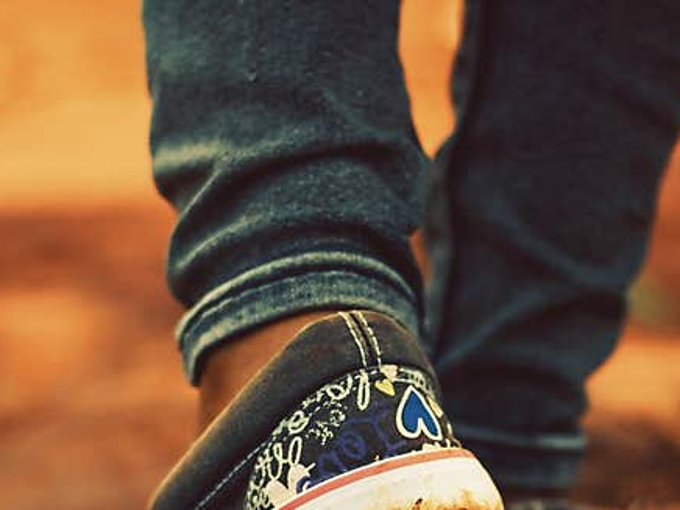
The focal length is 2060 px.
Q1. Is the rolled jeans cuff at x=293, y=298 at less than 510 millimeters from the camera?
A: No
B: Yes
A1. A

Q2. How much distance separates the camera from point x=279, y=47?
A: 249 millimeters
B: 793 millimeters
C: 539 millimeters
D: 366 millimeters
A2. B

Q3. Compute the norm of the vector from the patterned shoe upper at x=281, y=449 to the rolled jeans cuff at x=293, y=298.
A: 28 millimeters
B: 60 millimeters
A3. B

Q4. Who's farther from the camera here, point x=451, y=287 or the patterned shoe upper at x=281, y=449?
A: the patterned shoe upper at x=281, y=449
B: point x=451, y=287
A4. B

Q5. How far from the camera would you say point x=665, y=16 is?
A: 228 millimeters
B: 896 millimeters
C: 115 millimeters
D: 452 millimeters
A5. B

Q6. From where this photo was taken, how far away is point x=340, y=17?
A: 3775 millimeters
B: 1339 millimeters
C: 797 millimeters
D: 2248 millimeters
A6. C

